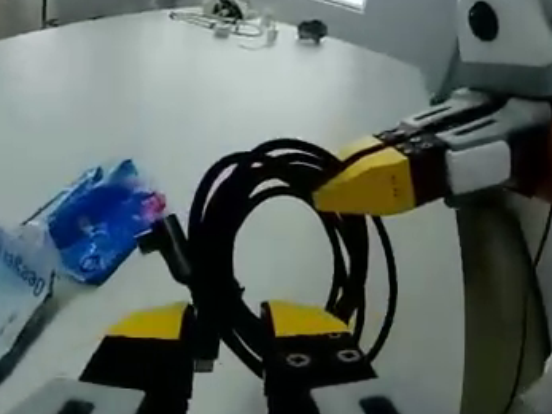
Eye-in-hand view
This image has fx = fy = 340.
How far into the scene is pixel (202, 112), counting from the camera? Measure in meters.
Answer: 0.523
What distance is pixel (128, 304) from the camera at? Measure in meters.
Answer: 0.242
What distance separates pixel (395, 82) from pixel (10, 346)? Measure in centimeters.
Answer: 116.0
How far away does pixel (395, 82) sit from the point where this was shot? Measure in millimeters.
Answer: 1024
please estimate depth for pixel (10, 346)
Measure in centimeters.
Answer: 16.3
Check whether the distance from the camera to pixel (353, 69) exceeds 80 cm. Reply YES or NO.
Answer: YES.
